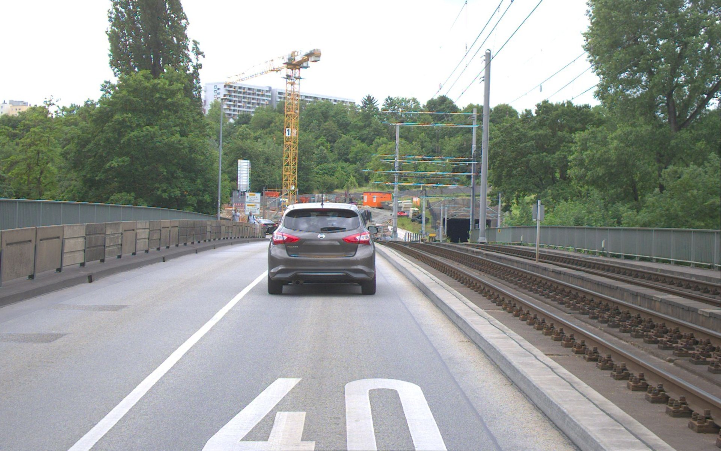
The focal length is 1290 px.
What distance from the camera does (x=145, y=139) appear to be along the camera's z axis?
76.8m

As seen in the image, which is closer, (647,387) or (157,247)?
(647,387)

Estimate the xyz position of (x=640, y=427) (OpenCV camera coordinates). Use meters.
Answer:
(1.74, 1.26, 7.91)

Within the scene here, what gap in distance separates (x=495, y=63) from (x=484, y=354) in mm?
67995

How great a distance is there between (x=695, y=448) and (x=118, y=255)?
67.3 ft

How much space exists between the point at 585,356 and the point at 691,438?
182 inches

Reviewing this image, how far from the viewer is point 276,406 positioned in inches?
373

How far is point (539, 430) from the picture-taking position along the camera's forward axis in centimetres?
863

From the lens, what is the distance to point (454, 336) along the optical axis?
47.5 feet

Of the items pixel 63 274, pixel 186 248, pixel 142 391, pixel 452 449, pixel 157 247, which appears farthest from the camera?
pixel 186 248

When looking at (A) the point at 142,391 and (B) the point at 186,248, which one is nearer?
(A) the point at 142,391

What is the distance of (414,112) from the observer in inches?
3119

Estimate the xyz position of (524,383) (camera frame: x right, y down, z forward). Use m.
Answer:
(1.37, 1.33, 10.60)

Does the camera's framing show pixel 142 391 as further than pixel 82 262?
No

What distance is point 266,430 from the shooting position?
8433 millimetres

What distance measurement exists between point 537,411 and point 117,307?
9.64 m

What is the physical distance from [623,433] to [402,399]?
2.42m

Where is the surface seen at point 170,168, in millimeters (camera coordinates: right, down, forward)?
(-11311, -3155, 77423)

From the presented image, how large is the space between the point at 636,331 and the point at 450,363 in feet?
15.2

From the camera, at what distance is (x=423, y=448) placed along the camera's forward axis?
7883mm

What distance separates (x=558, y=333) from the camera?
603 inches

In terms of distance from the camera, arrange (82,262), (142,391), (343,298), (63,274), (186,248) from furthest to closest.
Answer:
(186,248), (82,262), (63,274), (343,298), (142,391)

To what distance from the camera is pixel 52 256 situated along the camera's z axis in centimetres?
2136
